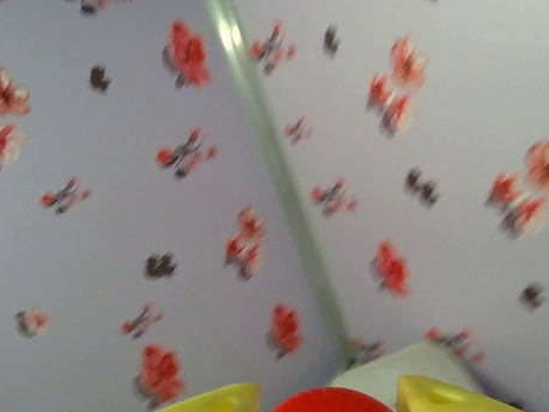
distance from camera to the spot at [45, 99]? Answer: The estimated depth of the spot at [45, 99] from the camera is 742mm.
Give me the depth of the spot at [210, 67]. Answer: Looking through the camera, the spot at [210, 67] is about 891mm away.
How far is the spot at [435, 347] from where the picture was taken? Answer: The spot at [435, 347] has a depth from the camera of 814mm.
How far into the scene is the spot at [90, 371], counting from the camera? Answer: The z-distance from the camera to the spot at [90, 371] is 770mm.
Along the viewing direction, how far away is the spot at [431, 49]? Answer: The camera's distance to the spot at [431, 49] comes out to 616mm.
